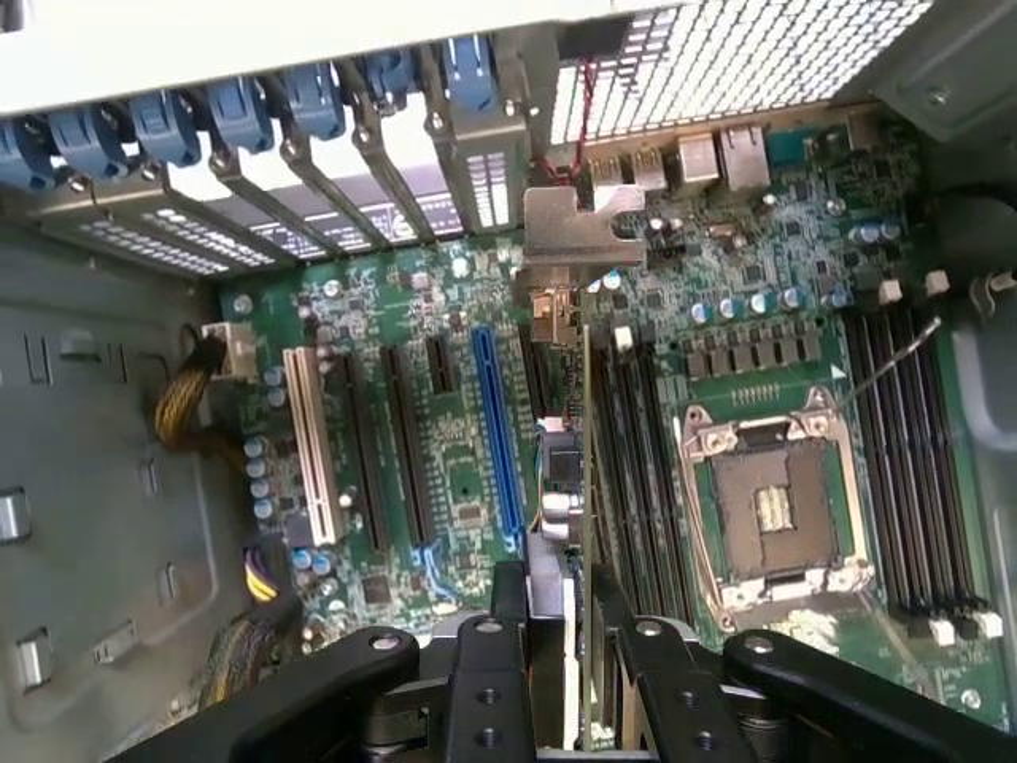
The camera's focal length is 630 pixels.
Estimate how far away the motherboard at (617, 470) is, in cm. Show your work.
Real span ≈ 31.8 cm
Opposite edges: (260, 525), (960, 418)
Apparent span = √((960 − 260)² + (525 − 418)²) = 708 px
Distance from the camera = focal length × real span / apparent span = 630 × 31.8 / 708 = 28.3 cm
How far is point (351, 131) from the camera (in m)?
0.17
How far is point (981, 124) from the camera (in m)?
0.21
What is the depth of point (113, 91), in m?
0.13
